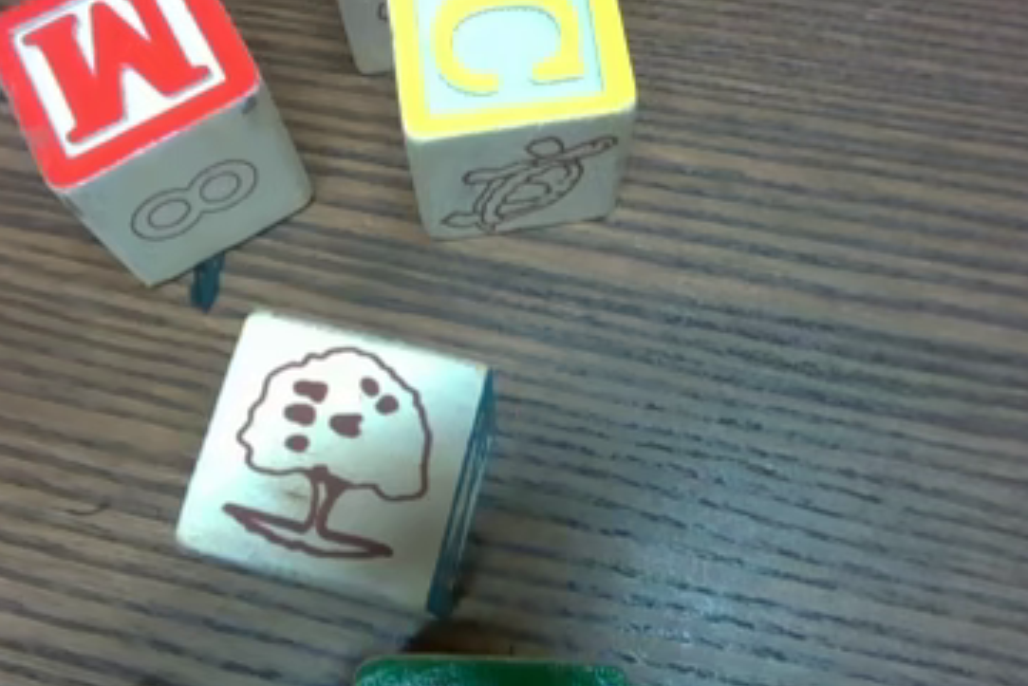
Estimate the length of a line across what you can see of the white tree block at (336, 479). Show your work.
Physical span ≈ 2.9 cm
Opposite edges: (309, 583), (374, 338)
Span in the image = sqrt((374 - 309)^2 + (583 - 338)^2) = 253 px
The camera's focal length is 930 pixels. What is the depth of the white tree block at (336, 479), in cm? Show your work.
Distance = focal length * physical span / span in the image = 930 * 2.9 / 253 = 10.7 cm
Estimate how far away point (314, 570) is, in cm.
10.3
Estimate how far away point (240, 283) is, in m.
0.144
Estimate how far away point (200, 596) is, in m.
0.133
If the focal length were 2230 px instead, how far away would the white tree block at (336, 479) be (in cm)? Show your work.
Distance = focal length * physical span / span in the image = 2230 * 2.9 / 253 = 25.6 cm
